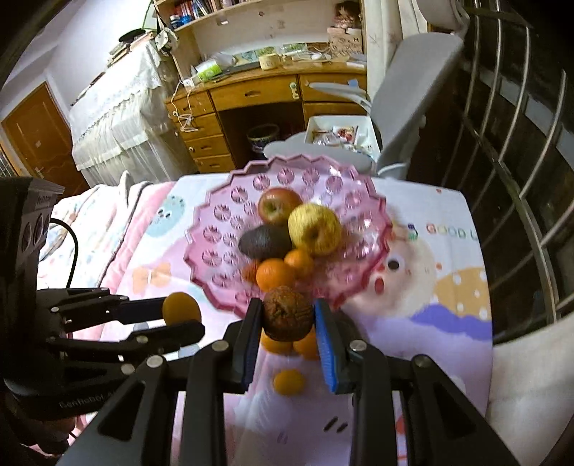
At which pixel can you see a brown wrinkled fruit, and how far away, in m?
[287, 314], 0.109 m

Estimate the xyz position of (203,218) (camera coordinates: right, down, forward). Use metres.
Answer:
(-0.131, -0.044, 0.320)

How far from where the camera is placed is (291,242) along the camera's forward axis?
289mm

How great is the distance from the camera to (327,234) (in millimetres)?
271

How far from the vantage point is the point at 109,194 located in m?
0.81

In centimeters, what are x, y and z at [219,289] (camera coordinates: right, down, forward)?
(-8.2, 5.1, 25.3)

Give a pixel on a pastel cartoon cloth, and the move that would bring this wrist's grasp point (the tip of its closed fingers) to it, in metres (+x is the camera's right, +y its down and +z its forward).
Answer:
(431, 287), offset (0.203, 0.021, 0.132)

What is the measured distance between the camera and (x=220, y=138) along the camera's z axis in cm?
120.5

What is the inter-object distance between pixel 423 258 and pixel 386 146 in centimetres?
29.7

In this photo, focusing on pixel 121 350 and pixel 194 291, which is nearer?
pixel 121 350

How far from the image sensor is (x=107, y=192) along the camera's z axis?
83.7cm

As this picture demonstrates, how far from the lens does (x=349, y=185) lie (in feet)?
1.04

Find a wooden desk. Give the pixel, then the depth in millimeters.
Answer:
(251,97), 937 millimeters

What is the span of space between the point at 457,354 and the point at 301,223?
281mm

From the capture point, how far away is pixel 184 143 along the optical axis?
4.140ft

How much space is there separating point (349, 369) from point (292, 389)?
6.93 inches

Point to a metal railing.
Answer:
(509, 180)

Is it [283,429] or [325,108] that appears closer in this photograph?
[283,429]

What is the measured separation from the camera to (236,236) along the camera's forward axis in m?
0.34

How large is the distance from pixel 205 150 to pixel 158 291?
1255mm

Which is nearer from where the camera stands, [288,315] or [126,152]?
[288,315]

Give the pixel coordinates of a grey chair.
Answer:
(405, 100)
